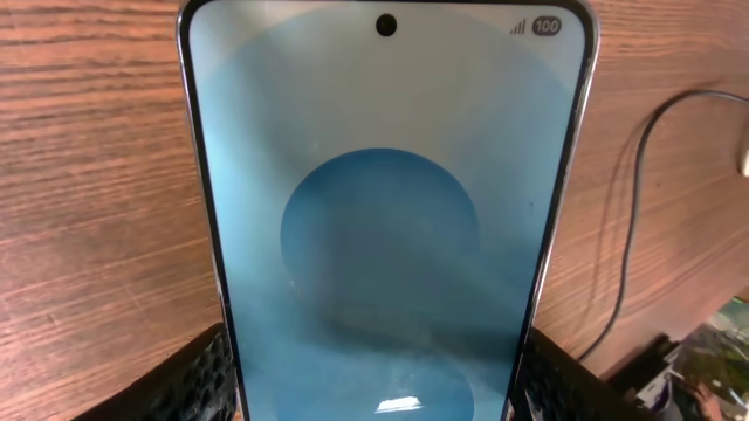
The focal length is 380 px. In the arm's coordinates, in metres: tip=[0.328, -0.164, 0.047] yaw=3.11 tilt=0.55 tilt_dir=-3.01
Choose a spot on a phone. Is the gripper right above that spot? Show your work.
Phone: pixel (386, 111)
Spot straight below the gripper: (371, 346)
Gap right in the picture ~ 0.001 m
Gap up in the picture ~ 0.057 m
Picture right, in the arm's axes = (cos(yaw), sin(yaw)) = (cos(3.11), sin(3.11)) = (-1.000, 0.032)
Picture up, in the arm's axes = (-sin(yaw), cos(yaw)) = (-0.032, -1.000)
Move = gap right * picture right + gap up * picture up = 0.001 * (-1.000, 0.032) + 0.057 * (-0.032, -1.000) = (-0.003, -0.057) m
Goal = tip + move = (0.328, -0.164) + (-0.003, -0.057) = (0.325, -0.221) m
Length of the move = sqrt((-0.003)**2 + (-0.057)**2) = 0.057 m
Lined up (within 0.02 m)? 0.057 >= 0.02, so no
